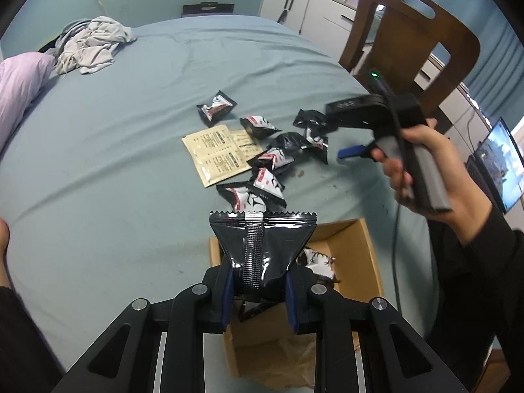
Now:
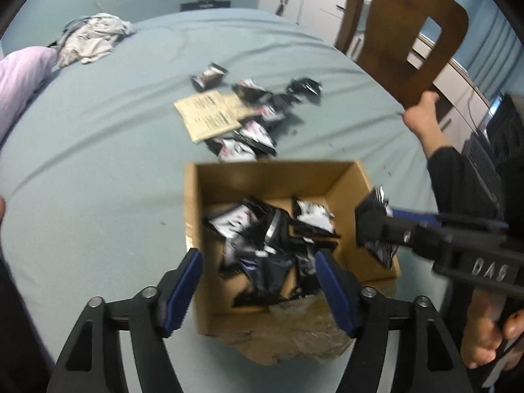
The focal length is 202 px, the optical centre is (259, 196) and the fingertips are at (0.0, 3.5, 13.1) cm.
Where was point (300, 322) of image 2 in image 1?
[306, 362]
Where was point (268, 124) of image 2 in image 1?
[278, 170]
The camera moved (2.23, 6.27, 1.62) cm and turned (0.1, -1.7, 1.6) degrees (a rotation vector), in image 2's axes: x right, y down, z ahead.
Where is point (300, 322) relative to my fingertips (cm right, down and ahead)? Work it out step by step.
Match in image 1: (306, 362)
Lens distortion: too large to triangulate
Depth ~ 11.4 cm
Right of the camera ~ 2.7 cm
Down from the camera ~ 8.4 cm
From the fingertips = (right, down, depth) - fingertips = (2.7, 8.4, 11.4) - (0.0, 3.5, 13.1) = (2.7, 4.9, -1.7) cm
Between the fingers? no
